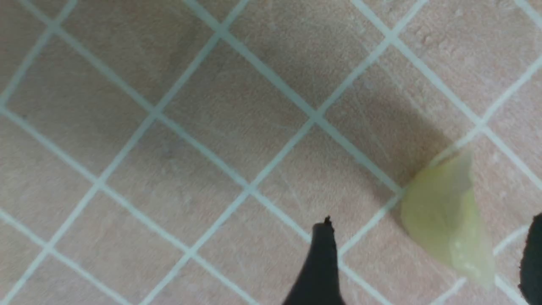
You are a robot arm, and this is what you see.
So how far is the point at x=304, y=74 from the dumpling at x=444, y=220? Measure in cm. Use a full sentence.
The real-world distance between the point at x=304, y=74 and the dumpling at x=444, y=220 is approximately 7.6 centimeters.
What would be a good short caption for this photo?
Gripper nearing a small object on a grid
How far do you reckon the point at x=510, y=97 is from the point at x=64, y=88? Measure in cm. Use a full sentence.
Measured point to point, the point at x=510, y=97 and the point at x=64, y=88 are 17.6 centimeters apart.
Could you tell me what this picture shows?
A pale green, dumpling-like object sits on a brownish surface with a grid of light lines, with dark gripper tips at the lower edge.
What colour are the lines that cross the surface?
They are a pale, whitish blue-green.
